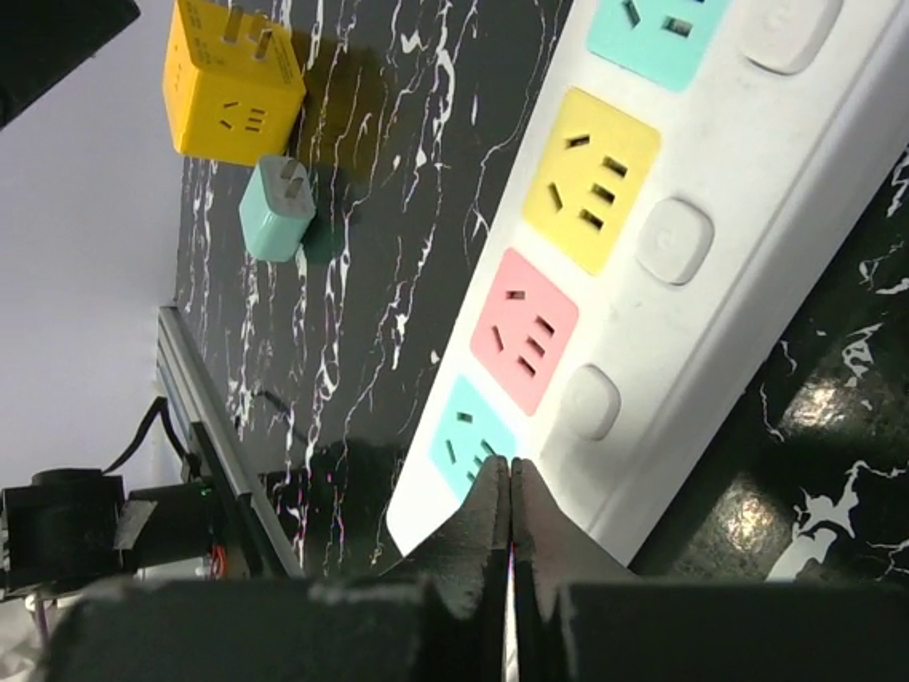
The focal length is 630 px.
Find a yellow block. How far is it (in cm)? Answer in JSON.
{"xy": [232, 95], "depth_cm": 33.2}
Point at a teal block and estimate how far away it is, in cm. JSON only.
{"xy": [278, 208], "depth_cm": 33.5}
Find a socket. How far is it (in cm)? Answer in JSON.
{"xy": [527, 318], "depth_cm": 16.4}
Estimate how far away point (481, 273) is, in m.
0.179
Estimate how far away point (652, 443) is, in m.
0.138
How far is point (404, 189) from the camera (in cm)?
27.1
